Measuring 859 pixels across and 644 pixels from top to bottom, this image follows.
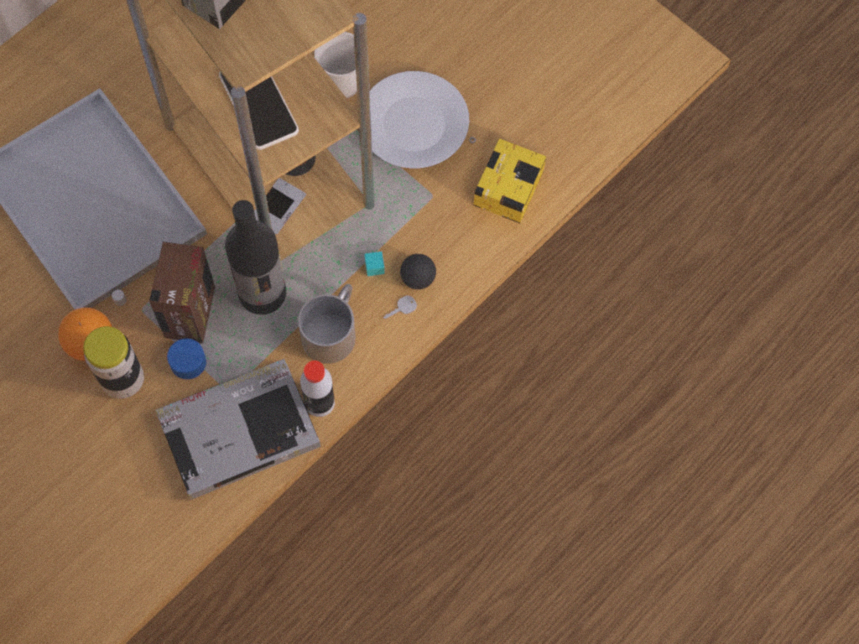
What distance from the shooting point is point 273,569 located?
3101mm

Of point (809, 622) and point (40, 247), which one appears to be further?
point (809, 622)

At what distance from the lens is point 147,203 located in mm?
2413

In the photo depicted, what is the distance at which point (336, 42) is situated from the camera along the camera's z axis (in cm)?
244.8

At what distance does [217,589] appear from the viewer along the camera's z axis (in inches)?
121.47

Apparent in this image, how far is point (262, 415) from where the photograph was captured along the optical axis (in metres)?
2.259

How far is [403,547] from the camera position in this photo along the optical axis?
10.243ft

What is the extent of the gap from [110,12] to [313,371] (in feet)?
2.639

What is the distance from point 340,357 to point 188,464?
282 millimetres

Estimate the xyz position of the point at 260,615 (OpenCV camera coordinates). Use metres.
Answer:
(-0.346, 0.601, 3.066)

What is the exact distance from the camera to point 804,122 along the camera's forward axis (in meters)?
3.503

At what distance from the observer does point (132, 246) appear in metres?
2.386

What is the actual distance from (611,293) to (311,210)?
111.1 cm

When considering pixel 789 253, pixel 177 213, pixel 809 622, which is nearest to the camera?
pixel 177 213

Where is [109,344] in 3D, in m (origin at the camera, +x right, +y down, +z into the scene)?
(-0.463, 0.032, 2.172)

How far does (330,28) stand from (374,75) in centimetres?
60.1

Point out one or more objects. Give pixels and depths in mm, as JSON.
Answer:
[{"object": "tray", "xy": [91, 200], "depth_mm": 2414}, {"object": "jar", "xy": [113, 362], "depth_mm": 2163}]

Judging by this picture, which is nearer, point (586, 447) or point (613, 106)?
point (613, 106)
